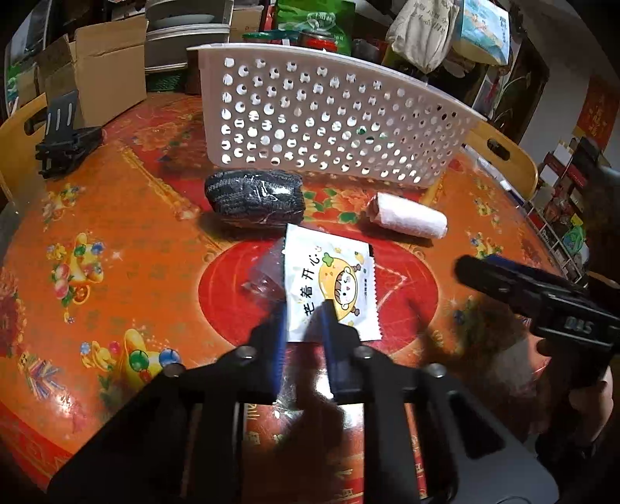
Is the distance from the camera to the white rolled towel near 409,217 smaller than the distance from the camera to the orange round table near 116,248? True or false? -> False
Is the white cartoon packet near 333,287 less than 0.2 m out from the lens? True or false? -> True
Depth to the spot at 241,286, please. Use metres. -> 0.148 m
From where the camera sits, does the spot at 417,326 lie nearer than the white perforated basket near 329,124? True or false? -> True
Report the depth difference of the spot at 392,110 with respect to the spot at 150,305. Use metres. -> 0.049 m
